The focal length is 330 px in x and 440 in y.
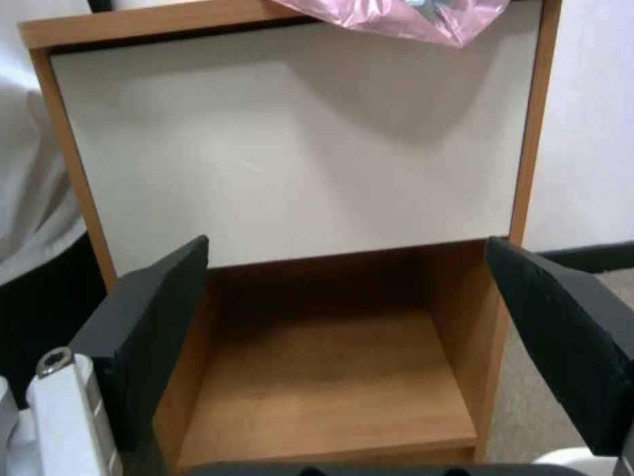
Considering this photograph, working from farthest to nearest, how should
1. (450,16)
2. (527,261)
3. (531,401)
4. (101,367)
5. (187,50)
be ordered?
(531,401) > (187,50) > (450,16) > (527,261) > (101,367)

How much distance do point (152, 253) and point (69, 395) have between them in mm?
245

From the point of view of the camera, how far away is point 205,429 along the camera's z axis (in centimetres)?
43.6

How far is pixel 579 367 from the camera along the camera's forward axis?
0.079 metres

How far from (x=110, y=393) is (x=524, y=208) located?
12.23 inches

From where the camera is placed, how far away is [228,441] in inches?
16.57

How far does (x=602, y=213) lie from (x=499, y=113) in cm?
57.1

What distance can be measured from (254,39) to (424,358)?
0.398m

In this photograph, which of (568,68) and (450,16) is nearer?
(450,16)

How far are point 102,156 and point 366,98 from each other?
0.207 meters

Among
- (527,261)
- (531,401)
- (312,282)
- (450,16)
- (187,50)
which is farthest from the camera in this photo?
(312,282)

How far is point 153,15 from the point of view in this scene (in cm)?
21.2

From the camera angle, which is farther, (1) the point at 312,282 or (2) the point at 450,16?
(1) the point at 312,282

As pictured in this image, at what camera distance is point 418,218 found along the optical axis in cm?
28.3

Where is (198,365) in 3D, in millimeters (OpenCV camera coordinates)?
(-171, 137, 482)

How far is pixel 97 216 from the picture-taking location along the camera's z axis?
0.916 feet

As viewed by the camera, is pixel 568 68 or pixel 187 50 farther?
pixel 568 68

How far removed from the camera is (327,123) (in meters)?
0.254

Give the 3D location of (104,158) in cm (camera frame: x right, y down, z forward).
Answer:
(-16.7, -4.7, 26.1)

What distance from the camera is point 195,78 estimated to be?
24.1 cm

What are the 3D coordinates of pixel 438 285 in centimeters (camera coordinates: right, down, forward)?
(18.1, 5.2, 49.9)

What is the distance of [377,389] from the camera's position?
0.455 meters

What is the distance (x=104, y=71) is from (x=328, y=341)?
1.300ft
